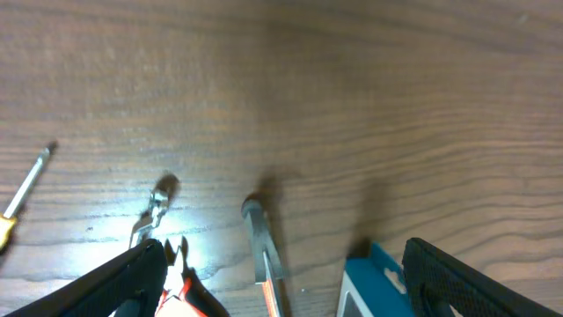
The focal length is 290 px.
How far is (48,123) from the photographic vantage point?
0.180m

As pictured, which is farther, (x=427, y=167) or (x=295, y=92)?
(x=427, y=167)

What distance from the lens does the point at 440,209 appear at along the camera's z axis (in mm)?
227

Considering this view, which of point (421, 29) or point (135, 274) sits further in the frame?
point (421, 29)

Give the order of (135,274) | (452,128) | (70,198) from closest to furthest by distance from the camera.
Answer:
(135,274) < (70,198) < (452,128)

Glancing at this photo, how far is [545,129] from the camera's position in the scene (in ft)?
0.752

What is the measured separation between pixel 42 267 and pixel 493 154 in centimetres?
34.3

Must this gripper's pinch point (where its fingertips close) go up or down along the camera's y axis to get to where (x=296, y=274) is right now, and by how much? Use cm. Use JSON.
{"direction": "down", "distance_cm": 5.5}

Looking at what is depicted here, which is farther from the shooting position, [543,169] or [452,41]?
[543,169]

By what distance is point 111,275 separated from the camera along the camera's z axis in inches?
2.64

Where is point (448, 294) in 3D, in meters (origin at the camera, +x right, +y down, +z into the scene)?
(0.042, 0.034, 0.071)

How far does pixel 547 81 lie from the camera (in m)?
0.223

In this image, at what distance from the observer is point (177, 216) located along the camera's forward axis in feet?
0.656

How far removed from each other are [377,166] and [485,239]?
11.9cm

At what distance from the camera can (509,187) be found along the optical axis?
23.3 cm

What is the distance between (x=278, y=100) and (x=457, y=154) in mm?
147

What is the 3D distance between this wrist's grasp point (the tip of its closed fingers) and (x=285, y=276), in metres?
0.135

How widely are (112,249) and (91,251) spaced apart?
1.3 centimetres

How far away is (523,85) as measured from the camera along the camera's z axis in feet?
0.724

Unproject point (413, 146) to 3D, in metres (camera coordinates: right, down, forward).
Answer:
(0.102, -0.008, 0.216)

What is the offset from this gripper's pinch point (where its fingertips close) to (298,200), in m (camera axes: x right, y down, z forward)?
(0.015, -0.003, 0.115)

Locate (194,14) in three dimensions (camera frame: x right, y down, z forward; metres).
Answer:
(-0.054, -0.091, 0.181)

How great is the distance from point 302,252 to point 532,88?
221mm

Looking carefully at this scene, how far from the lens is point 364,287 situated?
193mm

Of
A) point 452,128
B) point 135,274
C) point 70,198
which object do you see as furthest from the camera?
point 452,128

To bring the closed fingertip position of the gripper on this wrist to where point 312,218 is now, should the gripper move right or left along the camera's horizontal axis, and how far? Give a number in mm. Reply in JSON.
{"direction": "right", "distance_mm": 26}

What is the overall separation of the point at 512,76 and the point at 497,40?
0.030 m
